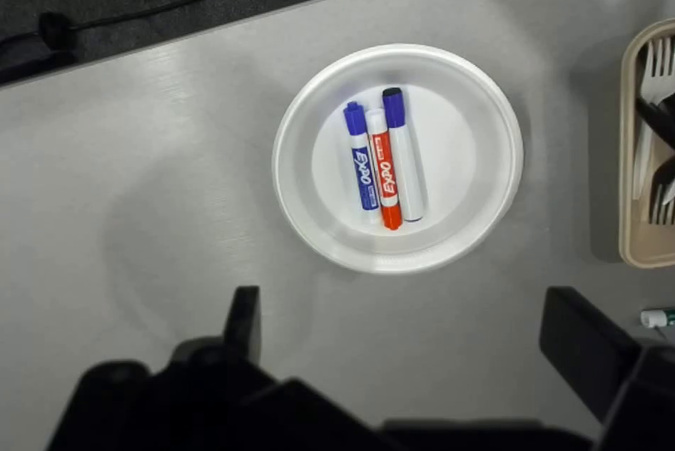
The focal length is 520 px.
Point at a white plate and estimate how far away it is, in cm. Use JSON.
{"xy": [399, 261], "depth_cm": 53.4}
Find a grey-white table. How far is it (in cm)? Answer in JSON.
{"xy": [18, 227], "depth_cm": 57.2}
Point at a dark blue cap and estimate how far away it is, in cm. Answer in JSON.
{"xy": [395, 111], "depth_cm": 45.6}
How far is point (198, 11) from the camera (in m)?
1.150
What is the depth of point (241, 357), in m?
0.118
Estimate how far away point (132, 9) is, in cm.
116.2
